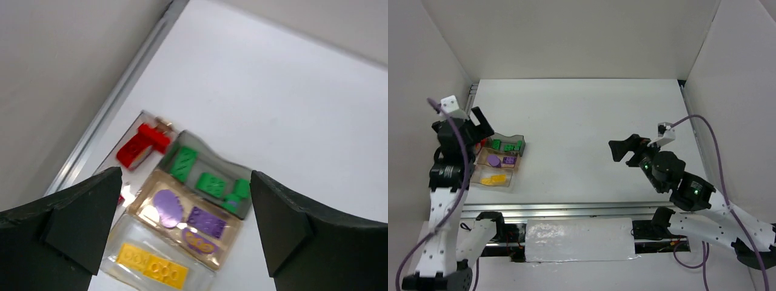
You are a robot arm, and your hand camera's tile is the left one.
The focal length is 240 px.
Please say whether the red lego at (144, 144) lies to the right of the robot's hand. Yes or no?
No.
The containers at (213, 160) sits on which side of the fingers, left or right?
Right.
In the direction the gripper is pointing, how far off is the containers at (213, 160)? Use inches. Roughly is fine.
7 in.
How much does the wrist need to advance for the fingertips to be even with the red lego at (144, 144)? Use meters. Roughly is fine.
0.18 m.
